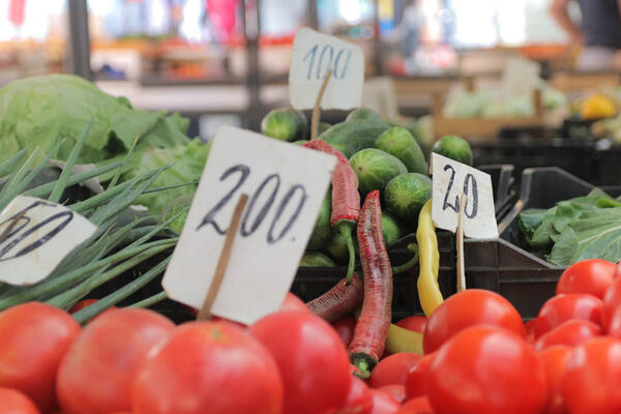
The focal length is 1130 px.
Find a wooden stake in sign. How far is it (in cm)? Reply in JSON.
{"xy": [223, 260], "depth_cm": 86.7}
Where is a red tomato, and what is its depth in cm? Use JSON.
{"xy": [470, 316], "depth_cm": 86.6}
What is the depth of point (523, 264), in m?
1.07
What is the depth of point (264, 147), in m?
0.89
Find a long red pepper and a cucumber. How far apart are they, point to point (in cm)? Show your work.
Long red pepper: at (374, 290), depth ~ 105.7 cm
Cucumber: at (353, 136), depth ~ 132.5 cm
Gap in the image plane ~ 16.2 cm
Depth gap = 132.5 - 105.7 = 26.8 cm
Total distance = sqrt(gap in the image plane**2 + depth gap**2) = sqrt(16.2**2 + 26.8**2) = 31.3 cm
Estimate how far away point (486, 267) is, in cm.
108.1
